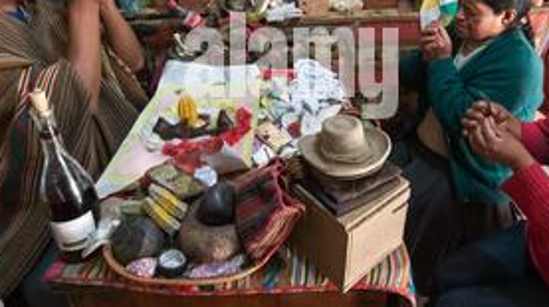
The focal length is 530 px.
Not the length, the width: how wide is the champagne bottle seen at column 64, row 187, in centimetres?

Around 9.2 centimetres across.

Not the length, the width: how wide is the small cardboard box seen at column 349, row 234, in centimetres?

Around 18.2 centimetres across.

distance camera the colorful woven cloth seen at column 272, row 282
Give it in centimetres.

Maybe 85.0 centimetres.

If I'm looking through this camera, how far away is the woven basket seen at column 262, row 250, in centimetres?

84.1 centimetres or so.

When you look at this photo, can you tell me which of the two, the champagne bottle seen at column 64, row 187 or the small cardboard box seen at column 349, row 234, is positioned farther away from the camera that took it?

It would be the champagne bottle.

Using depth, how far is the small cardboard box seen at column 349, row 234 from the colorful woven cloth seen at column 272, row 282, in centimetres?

Best guess: 17.1 centimetres.

